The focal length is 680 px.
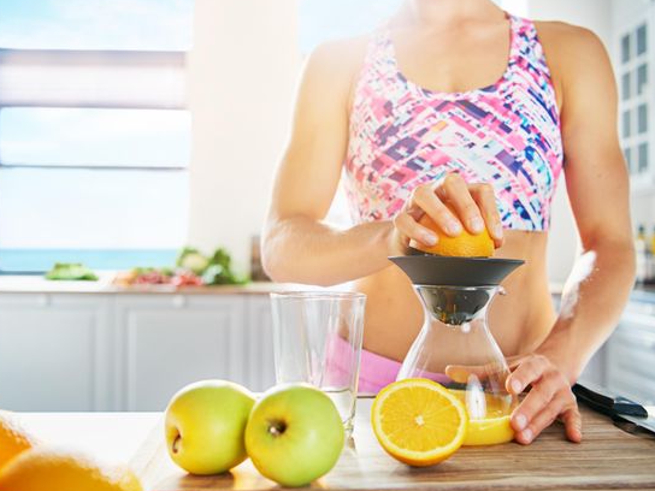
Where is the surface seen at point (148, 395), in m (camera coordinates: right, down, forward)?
(-0.83, 0.69, 3.14)

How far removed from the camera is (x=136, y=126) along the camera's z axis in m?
18.0

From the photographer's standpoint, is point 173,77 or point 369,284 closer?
point 369,284

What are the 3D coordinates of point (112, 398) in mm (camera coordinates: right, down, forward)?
(-993, 709, 3146)

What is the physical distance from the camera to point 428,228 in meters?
0.70

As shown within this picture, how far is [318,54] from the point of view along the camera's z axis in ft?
3.76

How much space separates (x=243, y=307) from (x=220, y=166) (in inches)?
37.7

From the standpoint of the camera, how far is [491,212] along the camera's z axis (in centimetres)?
68

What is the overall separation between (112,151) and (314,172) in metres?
24.9

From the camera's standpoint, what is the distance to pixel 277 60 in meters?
3.73

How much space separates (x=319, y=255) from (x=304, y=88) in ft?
1.10

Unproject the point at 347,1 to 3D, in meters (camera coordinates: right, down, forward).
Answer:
(0.48, -5.86, 16.22)

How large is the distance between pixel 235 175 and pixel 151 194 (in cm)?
2178

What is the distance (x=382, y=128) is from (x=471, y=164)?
0.15 metres

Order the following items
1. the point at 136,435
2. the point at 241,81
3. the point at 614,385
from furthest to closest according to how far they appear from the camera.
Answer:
the point at 241,81 > the point at 614,385 > the point at 136,435

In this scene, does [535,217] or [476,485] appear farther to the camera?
[535,217]

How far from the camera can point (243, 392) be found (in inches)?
24.9

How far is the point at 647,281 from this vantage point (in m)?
3.23

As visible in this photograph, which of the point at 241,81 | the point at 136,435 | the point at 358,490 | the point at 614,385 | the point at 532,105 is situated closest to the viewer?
the point at 358,490

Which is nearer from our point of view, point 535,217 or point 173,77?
point 535,217

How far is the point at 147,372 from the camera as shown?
3.13 meters

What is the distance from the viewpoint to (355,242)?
884 mm

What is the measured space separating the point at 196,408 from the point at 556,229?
3531 millimetres
